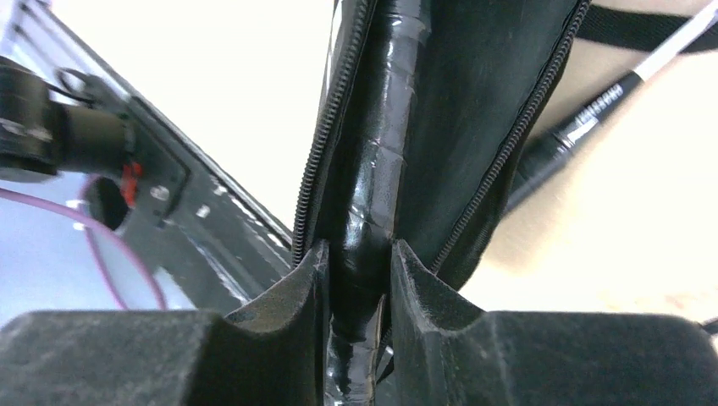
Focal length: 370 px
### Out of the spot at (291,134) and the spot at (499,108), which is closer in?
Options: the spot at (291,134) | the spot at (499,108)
the spot at (499,108)

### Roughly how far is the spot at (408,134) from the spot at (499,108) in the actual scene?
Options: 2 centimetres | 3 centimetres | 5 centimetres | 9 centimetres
5 centimetres

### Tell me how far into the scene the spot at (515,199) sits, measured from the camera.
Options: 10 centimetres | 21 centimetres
21 centimetres

